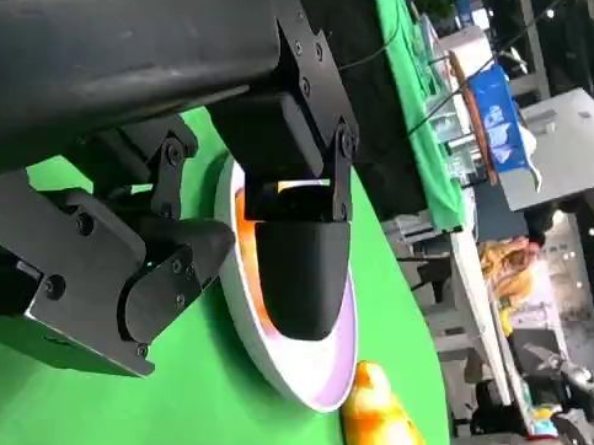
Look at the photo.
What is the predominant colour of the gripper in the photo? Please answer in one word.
Black
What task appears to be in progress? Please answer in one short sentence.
The gripper appears to be picking up or placing an item at an oval dish.
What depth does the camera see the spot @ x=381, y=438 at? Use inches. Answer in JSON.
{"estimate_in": 14.8}
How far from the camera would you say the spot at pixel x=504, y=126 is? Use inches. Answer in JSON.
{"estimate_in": 41.8}
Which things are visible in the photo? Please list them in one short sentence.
The photo shows a gripper, an oval dish containing an orange item, a yellow-orange object beside it, a tabletop, and a cluttered background with a blue container.
